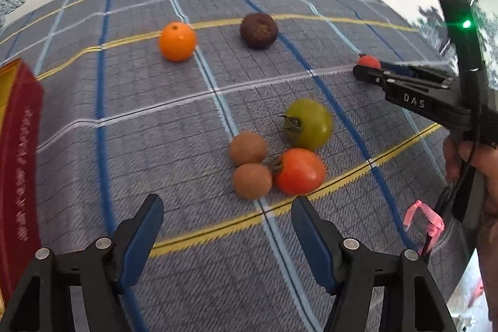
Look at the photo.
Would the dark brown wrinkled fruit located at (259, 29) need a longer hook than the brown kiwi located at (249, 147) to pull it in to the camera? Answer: Yes.
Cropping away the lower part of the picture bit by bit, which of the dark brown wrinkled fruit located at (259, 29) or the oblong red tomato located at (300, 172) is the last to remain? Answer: The dark brown wrinkled fruit.
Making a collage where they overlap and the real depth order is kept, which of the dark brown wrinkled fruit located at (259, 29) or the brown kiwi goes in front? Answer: The brown kiwi.
